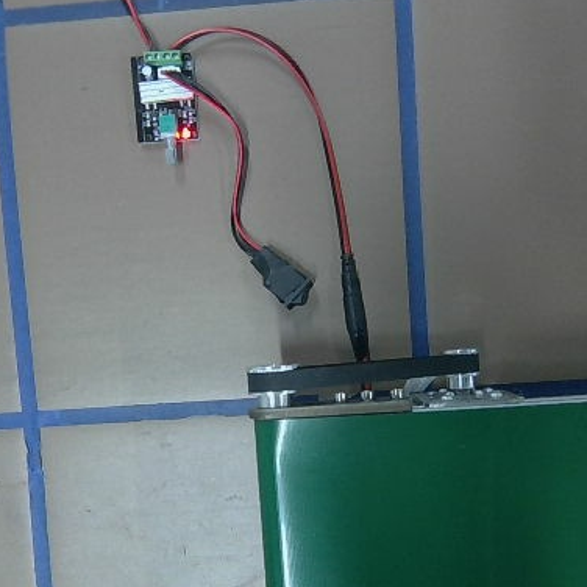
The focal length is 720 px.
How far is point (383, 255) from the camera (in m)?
0.423
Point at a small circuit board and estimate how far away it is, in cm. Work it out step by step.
Pixel: (163, 103)
Edge pixels: (161, 52), (169, 142)
Span in pixels = sqrt((169 - 161)^2 + (142 - 52)^2) = 90 px
True span ≈ 5.0 cm
Distance = focal length * true span / span in pixels = 720 * 5.0 / 90 = 40.0 cm
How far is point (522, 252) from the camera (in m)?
0.419
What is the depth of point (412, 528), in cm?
36.0
